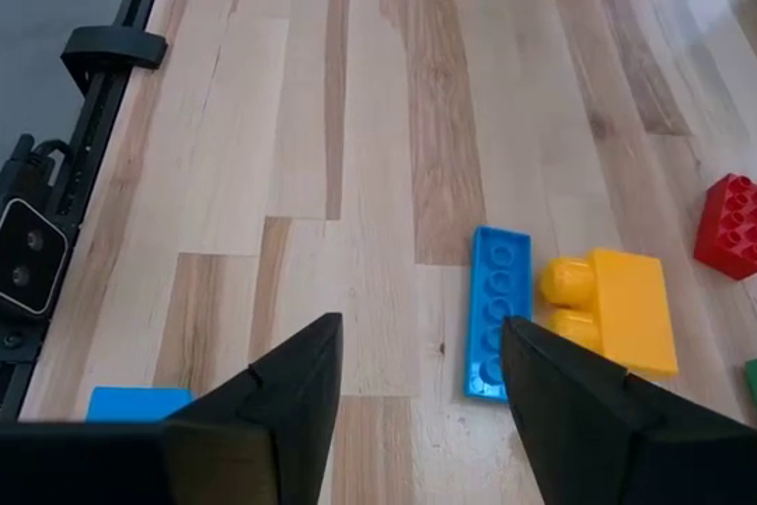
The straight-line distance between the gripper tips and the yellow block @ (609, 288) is 16.7cm.
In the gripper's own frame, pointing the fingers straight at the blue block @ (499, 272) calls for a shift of 5.6cm right and 4.3cm down.
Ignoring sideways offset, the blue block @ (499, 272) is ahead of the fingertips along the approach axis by 13.8cm.
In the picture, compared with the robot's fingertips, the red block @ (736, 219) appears higher.
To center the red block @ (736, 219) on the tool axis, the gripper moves 21.3cm right and 2.4cm down.
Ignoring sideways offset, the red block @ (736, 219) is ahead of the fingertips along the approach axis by 17.8cm.
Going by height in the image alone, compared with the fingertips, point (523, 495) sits lower.
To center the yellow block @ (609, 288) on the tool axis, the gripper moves 10.8cm right and 4.4cm down.
